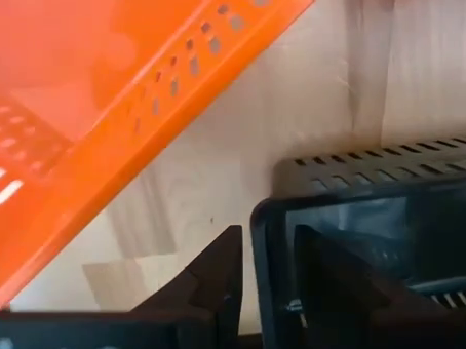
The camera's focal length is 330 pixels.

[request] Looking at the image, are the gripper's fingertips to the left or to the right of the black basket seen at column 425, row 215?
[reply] left
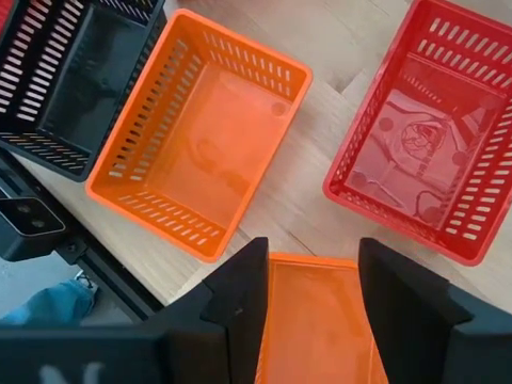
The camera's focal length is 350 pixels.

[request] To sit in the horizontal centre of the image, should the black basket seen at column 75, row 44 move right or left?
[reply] right
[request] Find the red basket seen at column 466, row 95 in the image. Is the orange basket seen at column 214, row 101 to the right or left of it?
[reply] left
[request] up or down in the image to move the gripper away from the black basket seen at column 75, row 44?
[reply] down
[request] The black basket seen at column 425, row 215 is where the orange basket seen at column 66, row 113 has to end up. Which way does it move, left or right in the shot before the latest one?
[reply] right
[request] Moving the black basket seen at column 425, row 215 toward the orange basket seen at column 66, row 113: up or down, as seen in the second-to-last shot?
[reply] up
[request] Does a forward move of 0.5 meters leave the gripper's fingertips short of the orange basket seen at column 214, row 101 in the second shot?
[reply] no
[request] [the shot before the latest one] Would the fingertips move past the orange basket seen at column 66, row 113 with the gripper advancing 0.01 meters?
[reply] no
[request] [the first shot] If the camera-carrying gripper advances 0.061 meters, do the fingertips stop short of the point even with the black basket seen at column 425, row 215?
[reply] no
